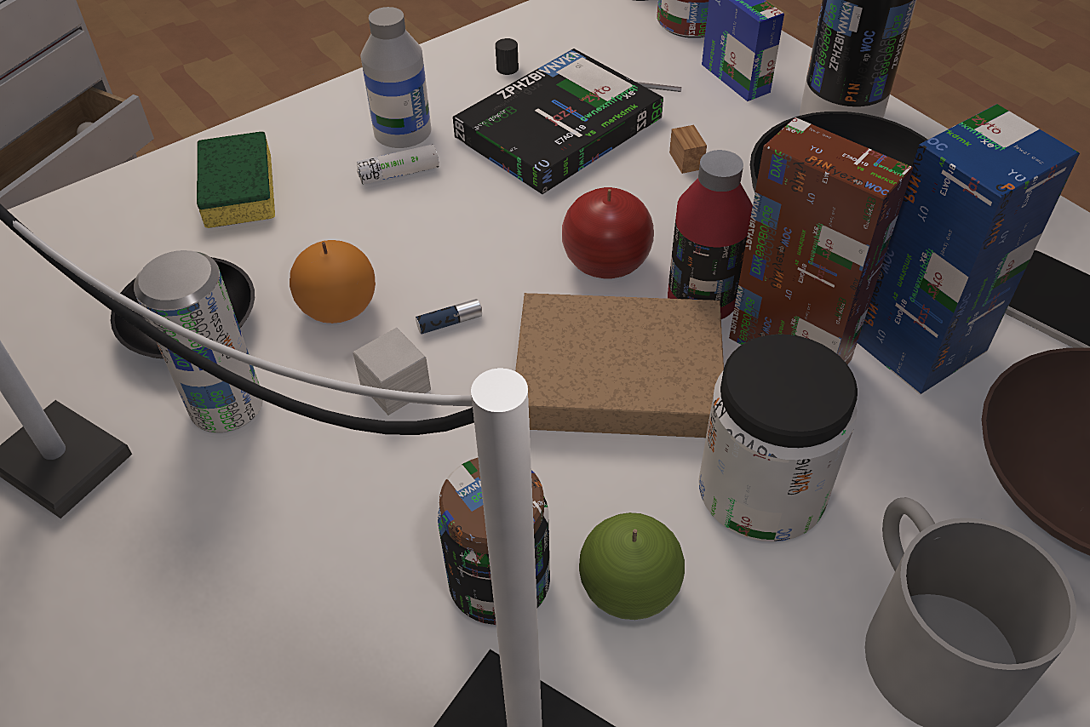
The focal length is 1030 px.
**Question:** How far does the camera sit from the spot at pixel (975, 725)?
**Answer:** ~0.573 m

**Question:** At what distance from the camera does the block located at (392, 367) appear?
**Answer:** ~0.721 m

**Question:** Which is farther from the spot the photo was taken from, the spot at pixel (691, 37) or the battery located at (449, 316)?
**Answer:** the spot at pixel (691, 37)

**Question:** Give the range difference of the bottle located at (395, 81) relative to the spot at pixel (984, 648).
**Answer:** ~0.279 m

**Question:** Estimate depth: the spot at pixel (866, 324).
**Answer:** ~0.760 m

**Question:** Estimate depth: the spot at pixel (121, 6).
**Answer:** ~2.486 m

**Question:** please estimate depth for the spot at pixel (418, 218)
**Answer:** ~0.881 m

**Question:** depth of the spot at pixel (349, 191)
**Answer:** ~0.906 m

